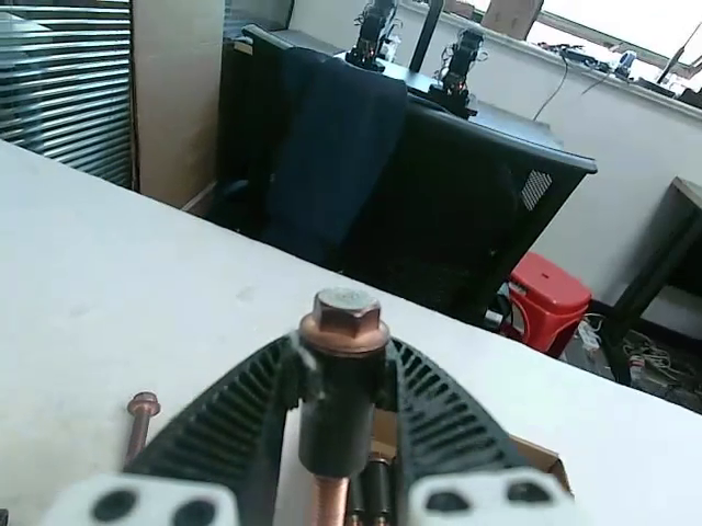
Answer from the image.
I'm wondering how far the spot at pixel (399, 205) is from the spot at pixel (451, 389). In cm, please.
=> I get 67.4 cm.
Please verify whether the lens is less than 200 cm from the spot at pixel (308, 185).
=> Yes.
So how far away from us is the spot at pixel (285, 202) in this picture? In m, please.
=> 0.734 m.
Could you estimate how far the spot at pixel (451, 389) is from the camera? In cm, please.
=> Depth: 10.6 cm.
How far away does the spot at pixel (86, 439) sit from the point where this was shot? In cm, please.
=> Somewhere near 30.9 cm.
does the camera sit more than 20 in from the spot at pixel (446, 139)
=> Yes.
